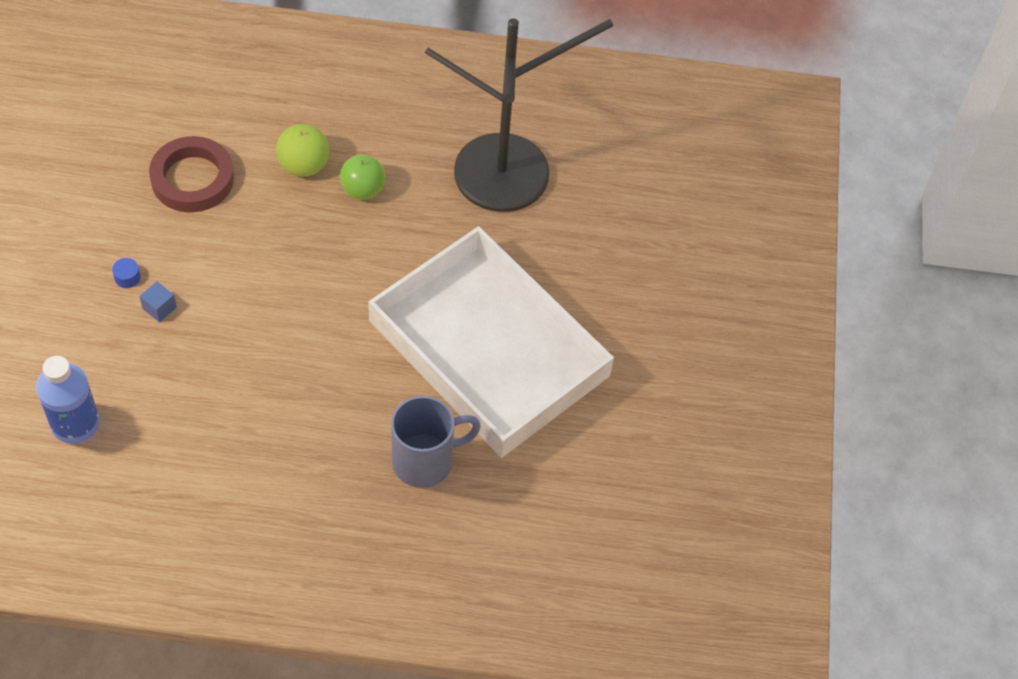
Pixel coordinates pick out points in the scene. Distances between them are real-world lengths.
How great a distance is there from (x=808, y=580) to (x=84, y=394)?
2.970ft

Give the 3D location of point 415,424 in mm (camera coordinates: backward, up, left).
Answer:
(-2112, -106, 116)

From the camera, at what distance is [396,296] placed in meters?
2.223

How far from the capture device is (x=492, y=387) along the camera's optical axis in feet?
7.154

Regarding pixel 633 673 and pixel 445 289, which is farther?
pixel 445 289

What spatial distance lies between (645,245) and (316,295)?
0.452 meters

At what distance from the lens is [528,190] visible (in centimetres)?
233.5

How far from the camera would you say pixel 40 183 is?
2.316 m

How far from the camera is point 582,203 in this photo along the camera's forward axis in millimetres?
2345

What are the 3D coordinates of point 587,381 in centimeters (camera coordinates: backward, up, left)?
(-215.5, -5.3, -10.0)

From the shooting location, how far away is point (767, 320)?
88.96 inches

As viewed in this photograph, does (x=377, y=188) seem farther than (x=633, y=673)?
Yes

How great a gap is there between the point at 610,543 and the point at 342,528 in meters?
0.328

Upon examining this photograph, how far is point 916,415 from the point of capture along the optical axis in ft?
10.418

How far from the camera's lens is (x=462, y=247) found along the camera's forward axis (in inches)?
88.88

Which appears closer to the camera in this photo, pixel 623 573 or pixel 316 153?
pixel 623 573

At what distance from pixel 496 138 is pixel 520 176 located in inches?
2.89

